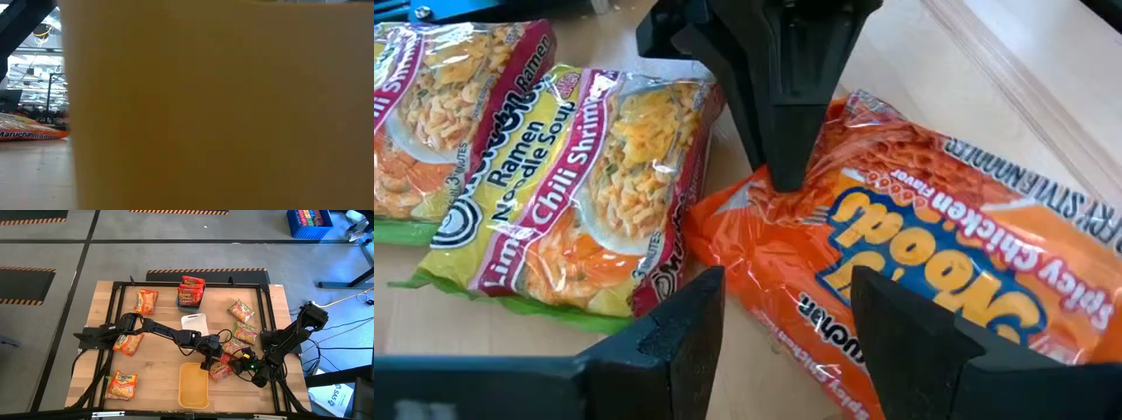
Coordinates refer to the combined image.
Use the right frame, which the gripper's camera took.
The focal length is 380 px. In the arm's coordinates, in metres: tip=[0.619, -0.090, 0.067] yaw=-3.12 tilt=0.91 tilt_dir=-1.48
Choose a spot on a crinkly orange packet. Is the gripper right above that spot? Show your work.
Crinkly orange packet: at (924, 257)
Going straight down, the gripper lands at: (786, 315)
Gap right in the image ≈ 0.050 m
Gap up in the image ≈ 0.017 m
Image right, in the arm's axes = (cos(yaw), sin(yaw)) = (cos(-3.12), sin(-3.12)) = (-1.000, -0.022)
Image up, in the arm's axes = (-sin(yaw), cos(yaw)) = (0.022, -1.000)
Move = gap right · image right + gap up · image up = 0.050 · (-1.000, -0.022) + 0.017 · (0.022, -1.000) = (-0.050, -0.018) m
Goal = tip + move = (0.619, -0.090) + (-0.050, -0.018) = (0.569, -0.108) m
Distance to move = √((-0.050)² + (-0.018)²) = 0.053 m
Lined up (within 0.02 m)? 0.053 ≥ 0.02, so no
